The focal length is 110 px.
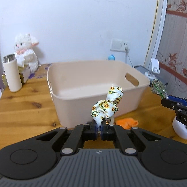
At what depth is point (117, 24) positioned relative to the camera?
624 mm

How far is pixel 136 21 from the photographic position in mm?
640

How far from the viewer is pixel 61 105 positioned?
0.210 metres

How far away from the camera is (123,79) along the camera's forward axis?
1.423 ft

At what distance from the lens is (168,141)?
58 mm

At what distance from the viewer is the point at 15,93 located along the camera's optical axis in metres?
0.366

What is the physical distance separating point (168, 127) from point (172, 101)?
197 millimetres

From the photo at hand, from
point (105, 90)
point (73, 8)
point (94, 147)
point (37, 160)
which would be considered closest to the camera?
point (37, 160)

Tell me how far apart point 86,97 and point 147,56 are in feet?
2.983

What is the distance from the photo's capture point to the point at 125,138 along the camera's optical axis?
2.94 inches

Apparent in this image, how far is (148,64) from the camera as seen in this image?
91.3 centimetres

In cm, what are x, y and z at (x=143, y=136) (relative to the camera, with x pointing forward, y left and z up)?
(7.4, -3.9, -3.4)

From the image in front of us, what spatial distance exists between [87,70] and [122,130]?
0.338 meters

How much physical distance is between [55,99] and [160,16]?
3.383 ft

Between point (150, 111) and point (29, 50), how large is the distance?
0.631 meters

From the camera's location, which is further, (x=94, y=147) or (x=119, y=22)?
(x=119, y=22)

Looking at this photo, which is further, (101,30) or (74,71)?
(101,30)

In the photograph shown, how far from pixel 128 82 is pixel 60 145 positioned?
1.247 ft

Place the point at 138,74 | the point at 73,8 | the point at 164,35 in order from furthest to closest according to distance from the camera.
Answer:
the point at 164,35 > the point at 73,8 > the point at 138,74

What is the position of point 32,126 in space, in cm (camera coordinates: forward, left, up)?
(26.3, 17.7, -9.4)

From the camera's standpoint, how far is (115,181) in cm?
3.6

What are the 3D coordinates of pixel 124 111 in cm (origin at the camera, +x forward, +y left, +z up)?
(31.4, -9.4, -5.3)
